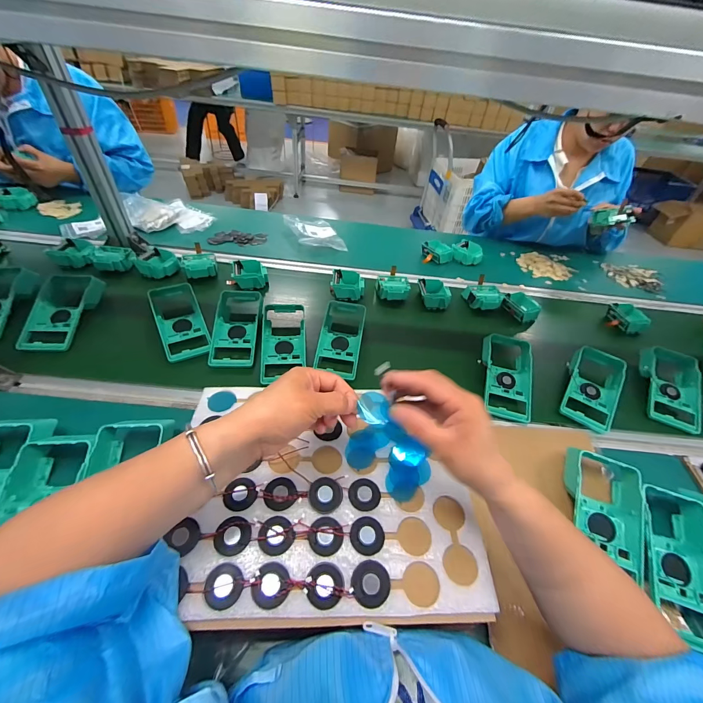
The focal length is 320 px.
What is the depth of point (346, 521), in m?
0.35
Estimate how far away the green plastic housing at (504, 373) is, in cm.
61.9
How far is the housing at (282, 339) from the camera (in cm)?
63.1
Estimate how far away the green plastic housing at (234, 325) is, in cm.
64.1
